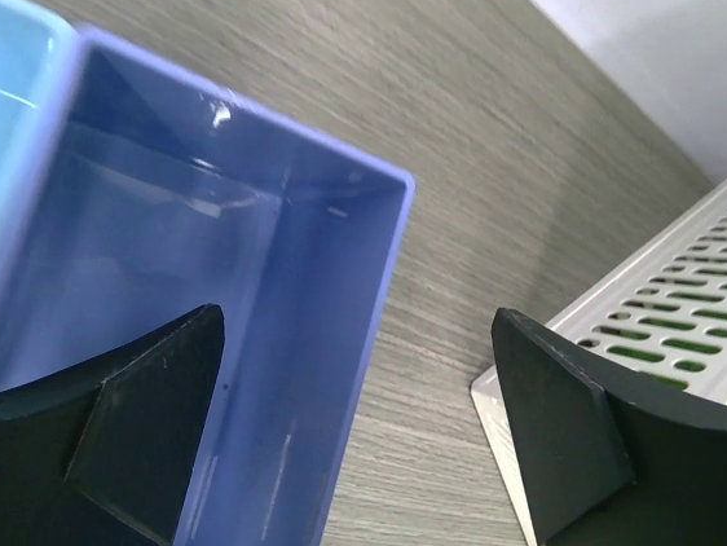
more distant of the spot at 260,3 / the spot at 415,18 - the spot at 415,18
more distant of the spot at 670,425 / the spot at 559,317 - the spot at 559,317
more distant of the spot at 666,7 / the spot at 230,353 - the spot at 666,7
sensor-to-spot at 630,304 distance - 245 mm
